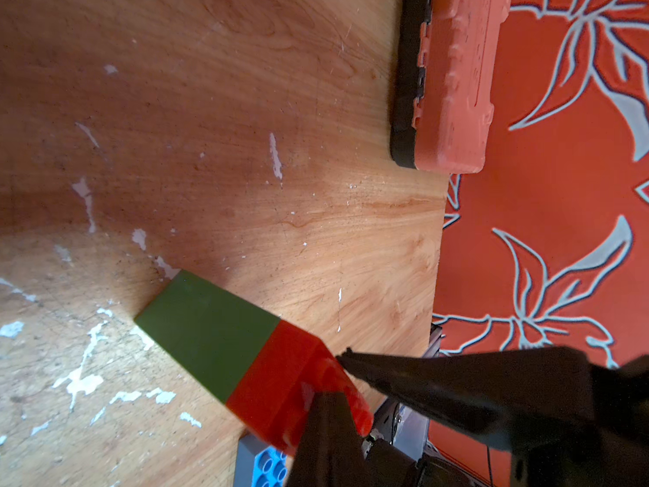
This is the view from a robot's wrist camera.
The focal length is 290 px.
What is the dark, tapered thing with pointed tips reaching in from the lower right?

A gripper.

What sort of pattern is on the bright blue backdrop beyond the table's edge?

The backdrop is red, not blue; its pattern is floral.

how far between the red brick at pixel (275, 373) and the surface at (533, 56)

Around 58.0 centimetres

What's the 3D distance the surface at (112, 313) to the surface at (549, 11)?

Around 63.4 centimetres

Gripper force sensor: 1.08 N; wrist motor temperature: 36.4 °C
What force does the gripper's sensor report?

1.08 N

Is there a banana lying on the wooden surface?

No, there's no banana.

